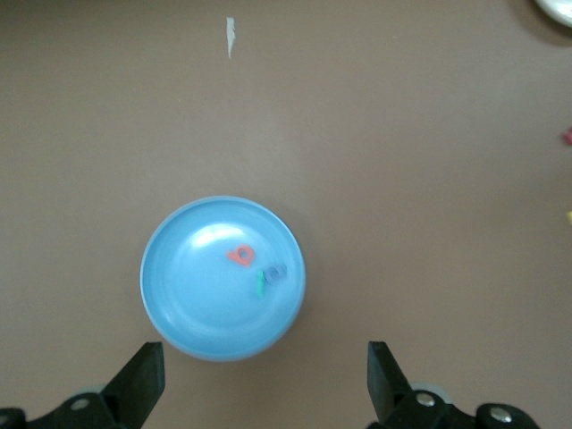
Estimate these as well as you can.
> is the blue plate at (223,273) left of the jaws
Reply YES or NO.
YES.
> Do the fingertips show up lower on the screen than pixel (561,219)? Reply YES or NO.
YES.
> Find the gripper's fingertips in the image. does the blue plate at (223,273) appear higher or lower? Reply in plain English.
The blue plate at (223,273) is higher in the image.
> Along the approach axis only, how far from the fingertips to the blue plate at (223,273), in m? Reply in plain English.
In the pointing direction, the distance still to close between the jaws and the blue plate at (223,273) is 0.277 metres.
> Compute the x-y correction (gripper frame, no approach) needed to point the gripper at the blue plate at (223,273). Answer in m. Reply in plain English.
The sideways and vertical offset from the gripper's axis to the blue plate at (223,273) is 0.073 metres left and 0.032 metres down.
